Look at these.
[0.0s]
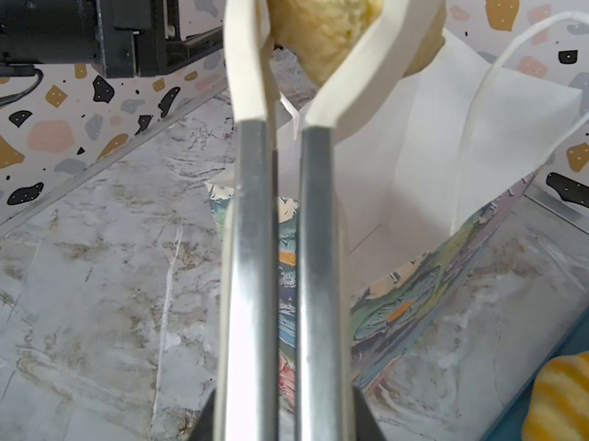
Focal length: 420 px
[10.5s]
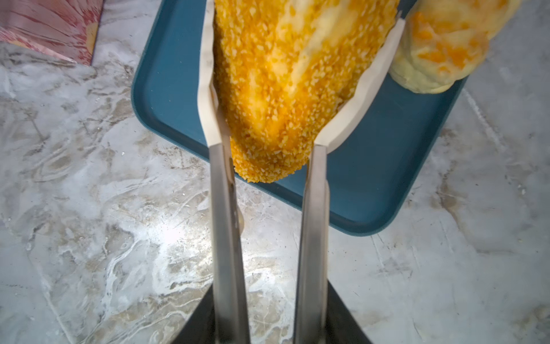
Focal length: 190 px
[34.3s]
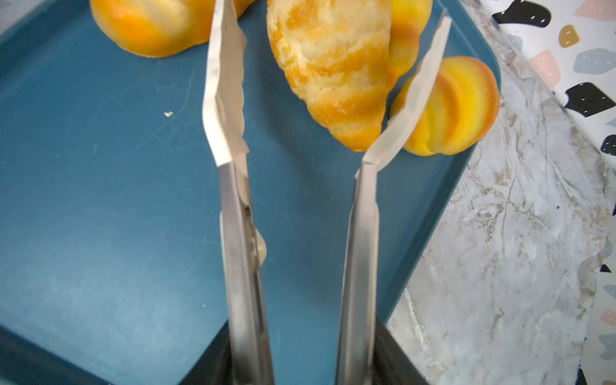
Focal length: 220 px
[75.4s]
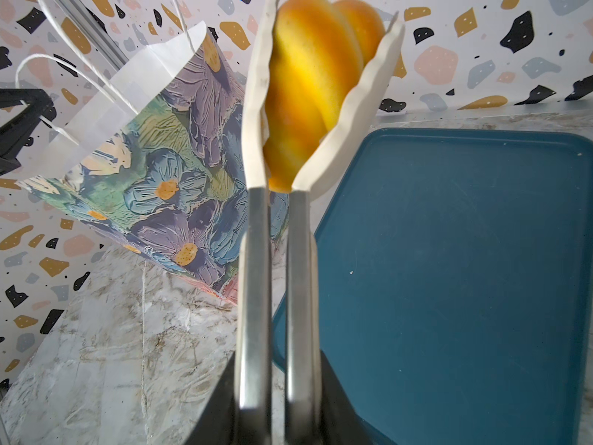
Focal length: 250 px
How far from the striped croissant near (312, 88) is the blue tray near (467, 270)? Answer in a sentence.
A straight line from the blue tray near (467, 270) to the striped croissant near (312, 88) would be 10.8 inches long.

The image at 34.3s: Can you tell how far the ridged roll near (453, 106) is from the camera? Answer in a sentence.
The photo places the ridged roll near (453, 106) at a depth of 5.8 inches.

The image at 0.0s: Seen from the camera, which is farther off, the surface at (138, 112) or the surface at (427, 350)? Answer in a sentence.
Checking the surface at (138, 112) against the surface at (427, 350), the farther from the camera turns out to be the surface at (138, 112).

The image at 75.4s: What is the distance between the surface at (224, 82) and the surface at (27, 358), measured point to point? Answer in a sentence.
A straight line from the surface at (224, 82) to the surface at (27, 358) would be 30.1 inches long.

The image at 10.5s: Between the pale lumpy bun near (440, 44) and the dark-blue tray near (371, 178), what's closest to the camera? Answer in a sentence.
Comparing how far the pale lumpy bun near (440, 44) and the dark-blue tray near (371, 178) are from the camera, the nearer is the pale lumpy bun.

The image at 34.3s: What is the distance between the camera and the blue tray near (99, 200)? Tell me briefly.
The blue tray near (99, 200) sits 4.7 inches from the camera.

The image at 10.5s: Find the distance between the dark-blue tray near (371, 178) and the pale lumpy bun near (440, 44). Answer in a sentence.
The estimated distance from the pale lumpy bun near (440, 44) to the dark-blue tray near (371, 178) is 4.0 inches.

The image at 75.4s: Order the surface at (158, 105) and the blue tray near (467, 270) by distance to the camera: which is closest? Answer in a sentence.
When the surface at (158, 105) and the blue tray near (467, 270) are compared by distance to the camera, the closer is the surface at (158, 105).

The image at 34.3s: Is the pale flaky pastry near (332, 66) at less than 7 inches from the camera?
yes

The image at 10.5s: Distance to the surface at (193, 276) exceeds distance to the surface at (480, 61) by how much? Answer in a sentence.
From the viewpoint, the surface at (193, 276) is farther than the surface at (480, 61) by approximately 2.7 inches.

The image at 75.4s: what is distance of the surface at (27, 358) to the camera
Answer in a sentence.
The distance between the lens and the surface at (27, 358) is 21.2 inches.

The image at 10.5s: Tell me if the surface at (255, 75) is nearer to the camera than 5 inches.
yes

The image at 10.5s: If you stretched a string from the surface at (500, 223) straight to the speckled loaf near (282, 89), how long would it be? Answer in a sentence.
The actual distance between the surface at (500, 223) and the speckled loaf near (282, 89) is close to 9.3 inches.

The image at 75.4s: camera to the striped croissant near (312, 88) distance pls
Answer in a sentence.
The scene depth at the striped croissant near (312, 88) is 4.0 inches.

